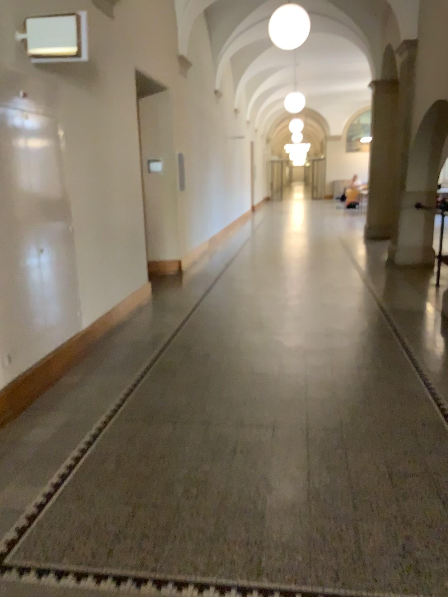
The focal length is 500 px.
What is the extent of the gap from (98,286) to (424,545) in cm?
349

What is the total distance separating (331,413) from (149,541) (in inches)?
58.5

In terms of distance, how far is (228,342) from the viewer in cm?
450

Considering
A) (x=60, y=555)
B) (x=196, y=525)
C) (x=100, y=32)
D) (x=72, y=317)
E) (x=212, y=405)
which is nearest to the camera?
(x=60, y=555)

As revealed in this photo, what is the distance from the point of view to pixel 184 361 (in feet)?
13.4

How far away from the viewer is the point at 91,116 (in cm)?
450

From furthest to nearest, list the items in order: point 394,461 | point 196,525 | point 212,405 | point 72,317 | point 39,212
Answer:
point 72,317 > point 39,212 > point 212,405 > point 394,461 > point 196,525

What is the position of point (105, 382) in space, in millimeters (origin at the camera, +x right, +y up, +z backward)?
(-868, -666, -3703)

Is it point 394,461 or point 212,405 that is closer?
point 394,461

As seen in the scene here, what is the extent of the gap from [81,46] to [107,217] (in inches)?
72.3

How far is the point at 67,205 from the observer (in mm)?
4043

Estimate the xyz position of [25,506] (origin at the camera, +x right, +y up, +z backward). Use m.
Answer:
(-0.92, -1.00, -2.34)

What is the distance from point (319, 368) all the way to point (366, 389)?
0.46 metres

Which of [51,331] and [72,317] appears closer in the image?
[51,331]

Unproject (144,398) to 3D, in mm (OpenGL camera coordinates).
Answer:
(-534, -728, -3428)

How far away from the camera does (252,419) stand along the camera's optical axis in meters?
3.11

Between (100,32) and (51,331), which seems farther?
(100,32)

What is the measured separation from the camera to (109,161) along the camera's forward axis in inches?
196

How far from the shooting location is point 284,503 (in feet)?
7.53

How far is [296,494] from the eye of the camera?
7.75 ft

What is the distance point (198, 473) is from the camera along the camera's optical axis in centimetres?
256

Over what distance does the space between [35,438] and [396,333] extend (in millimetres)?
3186

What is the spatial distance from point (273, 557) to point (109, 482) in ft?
3.03
